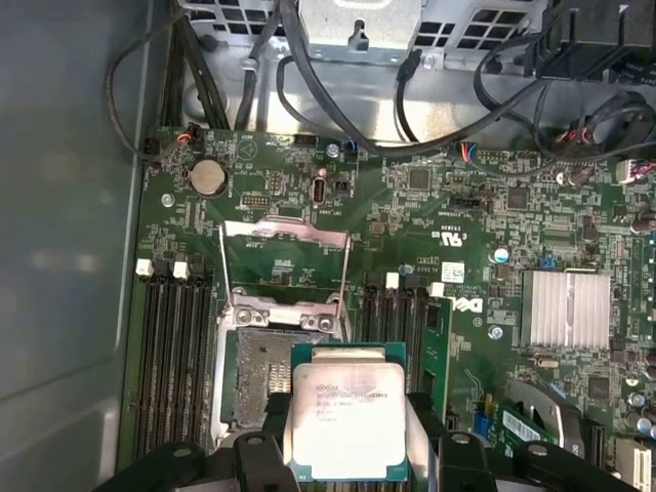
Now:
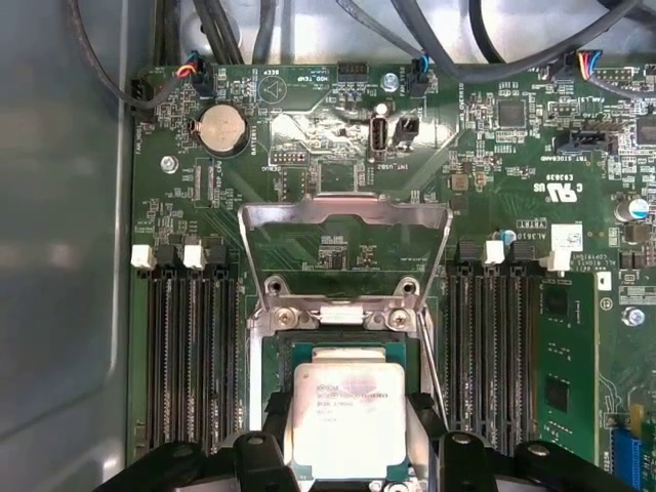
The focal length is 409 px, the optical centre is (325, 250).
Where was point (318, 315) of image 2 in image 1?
[268, 316]
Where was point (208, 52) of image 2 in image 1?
[202, 115]
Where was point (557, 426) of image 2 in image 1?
hidden
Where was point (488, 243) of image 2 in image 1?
[388, 273]
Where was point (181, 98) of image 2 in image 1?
[180, 151]
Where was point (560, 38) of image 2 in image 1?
[462, 126]
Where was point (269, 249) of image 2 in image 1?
[236, 267]
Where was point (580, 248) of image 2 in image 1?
[462, 280]
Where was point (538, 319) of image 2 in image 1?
[424, 330]
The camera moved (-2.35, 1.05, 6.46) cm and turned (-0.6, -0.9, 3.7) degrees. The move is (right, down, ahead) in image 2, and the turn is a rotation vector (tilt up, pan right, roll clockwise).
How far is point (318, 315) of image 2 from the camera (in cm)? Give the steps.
Same point in image 1: (268, 316)
Lens distortion: small
Without the rotation = (268, 316) rotated by (0.6, 0.9, -3.7) degrees = (279, 315)
Parallax in x = 279 − 318 = -39 px
Pixels from centre = 279 − 325 = -46 px
Depth = (focal length × move right − pixels from centre × move ahead) / parallax = (409 × (-2.35) − (-46) × 6.46) / (-39) = (-961.15 − (-297.16)) / (-39) = -663.99 / (-39) = 17.0 cm
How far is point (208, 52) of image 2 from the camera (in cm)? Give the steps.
Same point in image 1: (202, 115)
Lens distortion: small
Without the rotation = (202, 115) rotated by (0.6, 0.9, -3.7) degrees = (200, 119)
Parallax in y = 119 − 52 = 67 px
Pixels from centre = 119 − 250 = -131 px
Depth = (focal length × move down − pixels from centre × move ahead) / parallax = (409 × 1.05 − (-131) × 6.46) / 67 = (429.45 − (-846.26)) / 67 = 1275.71 / 67 = 19.0 cm
